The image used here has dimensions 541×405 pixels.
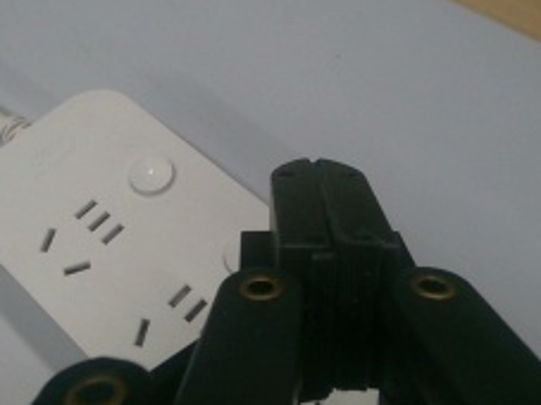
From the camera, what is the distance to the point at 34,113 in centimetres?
21.3

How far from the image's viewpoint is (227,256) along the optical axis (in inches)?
6.10

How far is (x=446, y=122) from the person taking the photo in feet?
0.72

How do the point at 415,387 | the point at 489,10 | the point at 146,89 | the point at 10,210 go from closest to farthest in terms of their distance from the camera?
1. the point at 415,387
2. the point at 10,210
3. the point at 146,89
4. the point at 489,10

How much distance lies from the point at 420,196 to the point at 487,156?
3.6cm

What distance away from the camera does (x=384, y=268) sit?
75mm

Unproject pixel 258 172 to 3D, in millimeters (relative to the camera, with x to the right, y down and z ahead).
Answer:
(-5, -12, 206)

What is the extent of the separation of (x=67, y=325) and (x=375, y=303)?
0.10 metres

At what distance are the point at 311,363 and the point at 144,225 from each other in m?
0.09

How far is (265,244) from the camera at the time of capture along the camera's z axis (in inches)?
3.45

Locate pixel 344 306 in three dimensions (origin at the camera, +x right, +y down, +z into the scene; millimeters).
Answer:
(11, 15, 77)

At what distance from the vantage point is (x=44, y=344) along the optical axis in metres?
0.17

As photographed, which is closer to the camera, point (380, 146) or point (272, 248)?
point (272, 248)

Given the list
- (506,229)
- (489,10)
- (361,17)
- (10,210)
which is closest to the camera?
(10,210)

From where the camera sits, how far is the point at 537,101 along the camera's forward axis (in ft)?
0.75

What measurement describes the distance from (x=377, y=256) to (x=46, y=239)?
11.6cm

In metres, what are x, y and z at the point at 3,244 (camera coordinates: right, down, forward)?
(-0.080, 0.013, 0.155)

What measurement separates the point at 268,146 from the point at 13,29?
0.446ft

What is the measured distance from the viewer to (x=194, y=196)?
164mm

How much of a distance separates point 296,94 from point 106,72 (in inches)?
3.36

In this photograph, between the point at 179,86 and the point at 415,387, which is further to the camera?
the point at 179,86

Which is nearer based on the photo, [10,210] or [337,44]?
[10,210]

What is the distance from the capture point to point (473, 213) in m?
0.20
